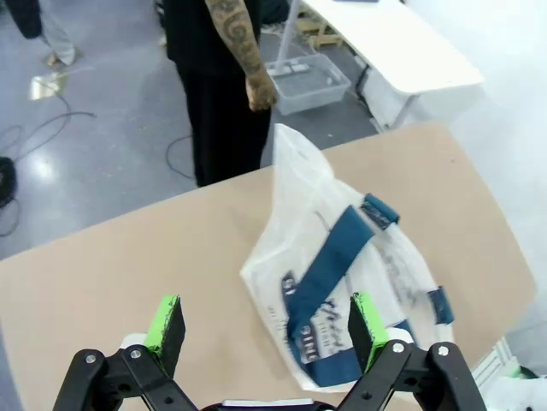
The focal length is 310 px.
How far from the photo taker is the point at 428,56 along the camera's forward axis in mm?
963

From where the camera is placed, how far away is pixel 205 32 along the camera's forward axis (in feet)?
1.904

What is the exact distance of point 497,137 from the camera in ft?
3.496

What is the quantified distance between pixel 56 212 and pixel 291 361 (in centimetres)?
162.7

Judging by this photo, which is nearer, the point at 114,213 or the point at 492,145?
the point at 492,145

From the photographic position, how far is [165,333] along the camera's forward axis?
0.348ft

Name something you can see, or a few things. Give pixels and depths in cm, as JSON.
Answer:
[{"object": "shopping bag", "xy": [342, 282], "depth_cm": 31.1}, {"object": "bare tabletop", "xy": [129, 266], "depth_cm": 50.8}]

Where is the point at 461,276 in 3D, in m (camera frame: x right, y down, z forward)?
(0.416, 0.147, 0.589)

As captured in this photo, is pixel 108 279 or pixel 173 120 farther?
pixel 173 120

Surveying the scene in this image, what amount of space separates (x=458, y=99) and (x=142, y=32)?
2519 mm

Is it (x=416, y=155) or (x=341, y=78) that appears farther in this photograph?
(x=341, y=78)

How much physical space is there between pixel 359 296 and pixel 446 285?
0.570 metres

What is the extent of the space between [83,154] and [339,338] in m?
1.881

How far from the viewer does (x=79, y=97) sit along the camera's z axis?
1.845 m

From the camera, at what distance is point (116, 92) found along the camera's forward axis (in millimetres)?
1894

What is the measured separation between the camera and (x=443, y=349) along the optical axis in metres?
0.088

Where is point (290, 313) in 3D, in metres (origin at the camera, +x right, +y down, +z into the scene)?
(0.021, 0.132, 0.378)

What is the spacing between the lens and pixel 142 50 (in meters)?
2.130
